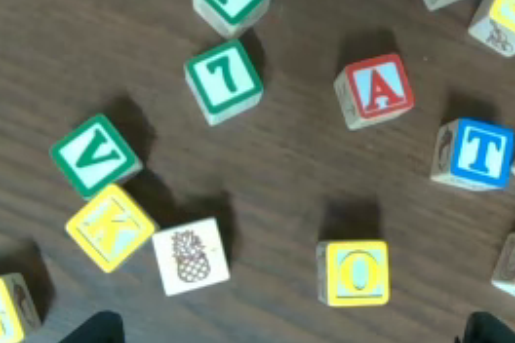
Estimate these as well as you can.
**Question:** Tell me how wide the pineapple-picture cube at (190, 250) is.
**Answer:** approximately 1.2 in

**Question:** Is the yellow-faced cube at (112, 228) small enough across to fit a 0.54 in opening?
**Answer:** nope

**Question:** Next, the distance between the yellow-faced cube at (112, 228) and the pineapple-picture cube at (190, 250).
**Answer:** approximately 1.5 in

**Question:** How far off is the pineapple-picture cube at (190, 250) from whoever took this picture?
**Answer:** approximately 11.6 in

